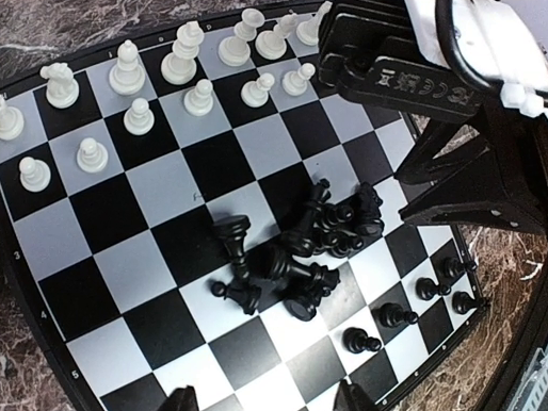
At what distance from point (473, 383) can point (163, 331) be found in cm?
27.1

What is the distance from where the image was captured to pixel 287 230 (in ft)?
0.622

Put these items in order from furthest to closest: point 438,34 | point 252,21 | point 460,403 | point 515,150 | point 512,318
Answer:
point 512,318 > point 460,403 > point 252,21 > point 515,150 > point 438,34

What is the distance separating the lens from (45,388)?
152 mm

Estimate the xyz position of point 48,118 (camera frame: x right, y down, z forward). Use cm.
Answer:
(-11.6, -4.5, 16.1)

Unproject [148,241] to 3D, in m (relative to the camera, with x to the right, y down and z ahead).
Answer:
(-0.061, 0.018, 0.172)

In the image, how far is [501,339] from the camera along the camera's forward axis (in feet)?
0.945

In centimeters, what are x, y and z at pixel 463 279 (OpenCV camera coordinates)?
(14.6, 5.6, 25.3)

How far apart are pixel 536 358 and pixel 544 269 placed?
0.100m

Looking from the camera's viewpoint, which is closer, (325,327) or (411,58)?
(411,58)

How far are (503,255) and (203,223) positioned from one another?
286mm

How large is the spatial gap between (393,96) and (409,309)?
0.564 ft

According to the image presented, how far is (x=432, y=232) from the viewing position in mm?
245

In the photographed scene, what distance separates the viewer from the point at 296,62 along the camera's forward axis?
224 mm

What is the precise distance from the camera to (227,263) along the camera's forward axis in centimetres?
18.6

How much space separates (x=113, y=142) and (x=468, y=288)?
0.266 m

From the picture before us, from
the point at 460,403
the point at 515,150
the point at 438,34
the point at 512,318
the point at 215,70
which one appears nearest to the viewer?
the point at 438,34

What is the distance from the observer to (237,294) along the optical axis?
0.177 m

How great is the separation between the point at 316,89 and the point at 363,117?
0.038 metres

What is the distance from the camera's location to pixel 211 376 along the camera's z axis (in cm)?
17.2

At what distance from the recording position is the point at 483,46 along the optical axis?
0.277ft

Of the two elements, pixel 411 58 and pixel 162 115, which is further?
pixel 162 115

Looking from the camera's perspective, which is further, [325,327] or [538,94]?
[325,327]
